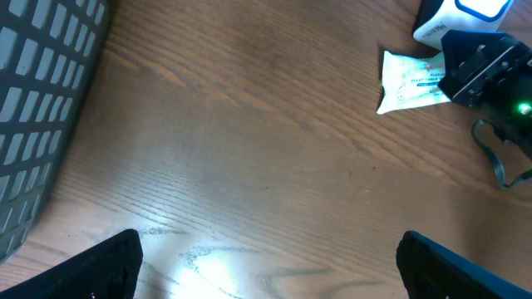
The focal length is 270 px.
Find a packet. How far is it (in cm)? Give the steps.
Position in the image: (412, 75)
Opposite edges: (406, 56), (413, 107)
Size in the image = √((413 − 406)² + (107 − 56)²) = 51 px
Real size ≈ 7.6 cm
Depth = focal length × real size / size in the image = 270 × 7.6 / 51 = 40.2 cm
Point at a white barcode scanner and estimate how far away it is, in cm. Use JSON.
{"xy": [445, 15], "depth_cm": 34.6}
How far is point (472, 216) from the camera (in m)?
0.446
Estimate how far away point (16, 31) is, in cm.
17.4
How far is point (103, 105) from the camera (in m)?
0.333
